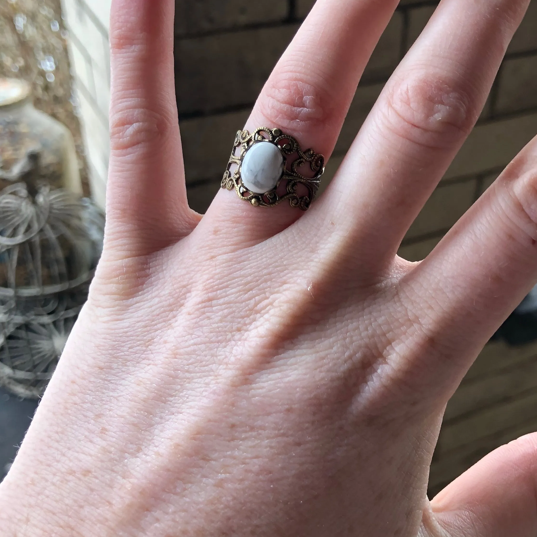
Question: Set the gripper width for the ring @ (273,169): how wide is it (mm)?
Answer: 18 millimetres

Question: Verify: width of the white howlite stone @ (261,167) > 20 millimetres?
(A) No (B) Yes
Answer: A

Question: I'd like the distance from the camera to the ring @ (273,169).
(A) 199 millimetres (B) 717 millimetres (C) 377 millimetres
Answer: A

